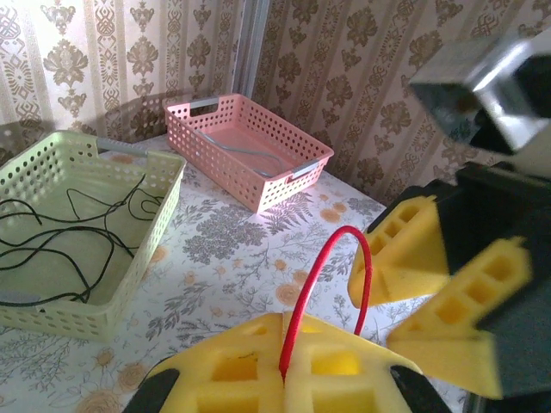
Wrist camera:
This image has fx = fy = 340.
Prompt: Which half of the photo, right or left, would you crop off to keep the part of the pale green basket at pixel 62,163?
Response: right

Prompt: A person stands in front of the camera, facing it. Which of their hands, right or left, is nearer to the pale green basket at pixel 62,163?
Response: right

